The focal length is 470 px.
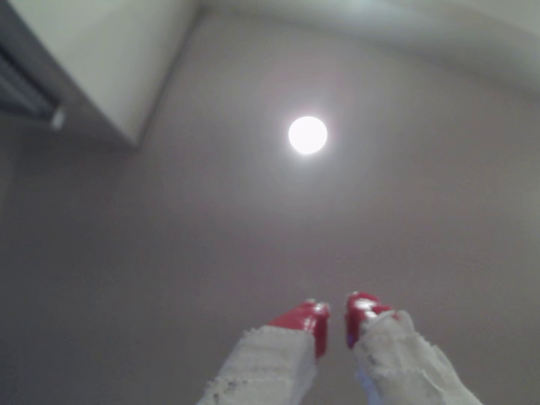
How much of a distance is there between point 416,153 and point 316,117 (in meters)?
0.266

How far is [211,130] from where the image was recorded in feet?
3.793

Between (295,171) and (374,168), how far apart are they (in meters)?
0.193

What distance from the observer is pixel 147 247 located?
1120 mm

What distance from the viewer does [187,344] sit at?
107.1cm

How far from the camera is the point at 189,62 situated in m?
1.194

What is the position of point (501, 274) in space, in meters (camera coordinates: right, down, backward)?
(0.585, 0.183, -1.041)

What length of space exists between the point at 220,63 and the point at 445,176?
2.147ft

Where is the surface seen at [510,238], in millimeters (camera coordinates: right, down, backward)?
(613, 91, -1055)

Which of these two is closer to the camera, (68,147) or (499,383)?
(499,383)

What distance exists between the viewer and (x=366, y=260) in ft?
3.528

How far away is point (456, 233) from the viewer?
106.9 centimetres

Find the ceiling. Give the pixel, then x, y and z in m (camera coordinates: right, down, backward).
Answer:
[395,194], at (0.302, -0.019, -1.096)

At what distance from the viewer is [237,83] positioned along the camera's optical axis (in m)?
1.173

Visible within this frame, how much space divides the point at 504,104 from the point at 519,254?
420 millimetres

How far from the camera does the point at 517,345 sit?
39.46 inches
